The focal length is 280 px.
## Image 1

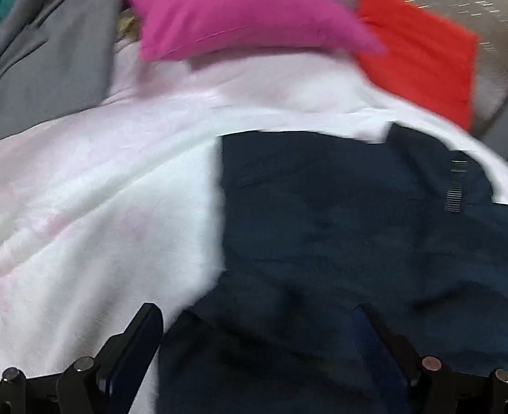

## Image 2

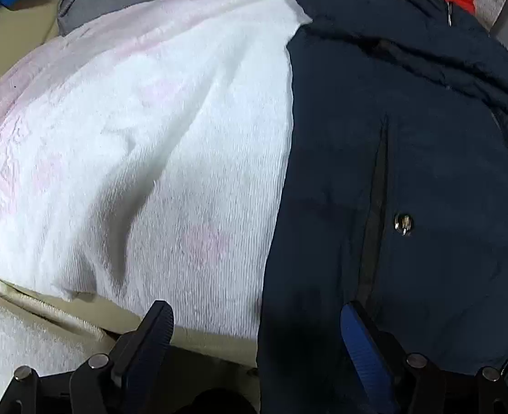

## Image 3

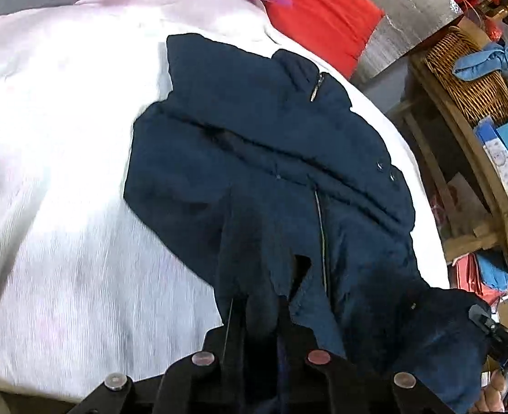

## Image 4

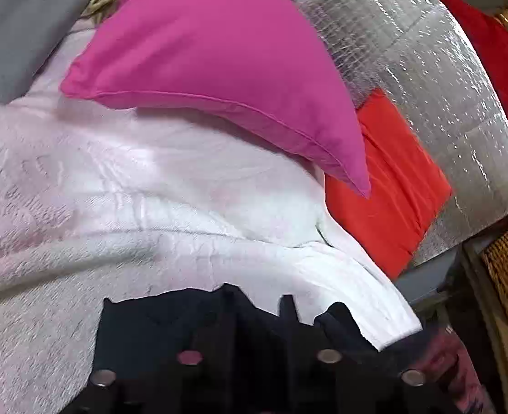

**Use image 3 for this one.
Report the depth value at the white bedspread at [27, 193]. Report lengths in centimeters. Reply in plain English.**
It's roughly 18.3 cm from the lens.

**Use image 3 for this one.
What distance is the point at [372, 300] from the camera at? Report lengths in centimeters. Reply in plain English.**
31.7 cm from the camera.

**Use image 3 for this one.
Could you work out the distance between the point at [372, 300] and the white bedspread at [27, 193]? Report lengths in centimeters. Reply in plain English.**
Just about 39.2 cm.

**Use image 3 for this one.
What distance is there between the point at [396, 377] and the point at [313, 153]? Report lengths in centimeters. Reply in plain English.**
I'd say 31.8 cm.

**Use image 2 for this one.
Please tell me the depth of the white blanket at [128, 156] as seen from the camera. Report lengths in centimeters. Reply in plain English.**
It's 18.7 cm away.

